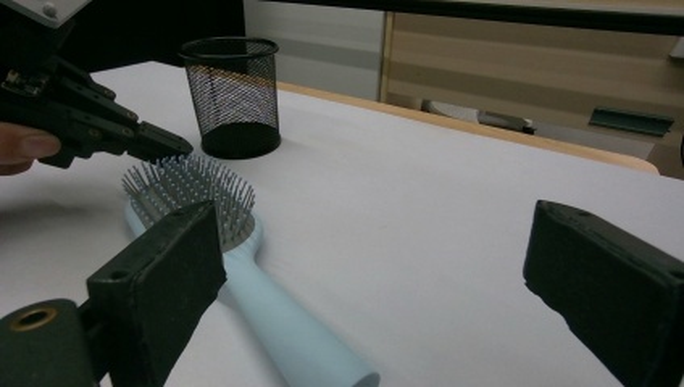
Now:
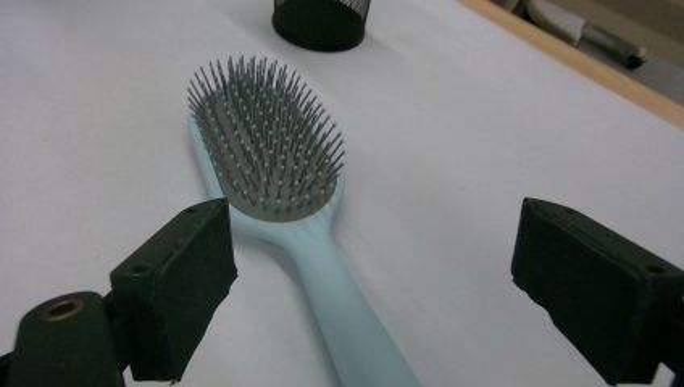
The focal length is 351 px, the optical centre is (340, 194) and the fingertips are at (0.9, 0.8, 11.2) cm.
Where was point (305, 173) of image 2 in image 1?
[226, 221]
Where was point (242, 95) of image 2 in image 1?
[175, 181]
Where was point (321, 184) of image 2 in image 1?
[241, 225]
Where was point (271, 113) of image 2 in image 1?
[202, 189]
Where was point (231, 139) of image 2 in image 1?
[165, 209]
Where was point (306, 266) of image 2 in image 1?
[243, 293]
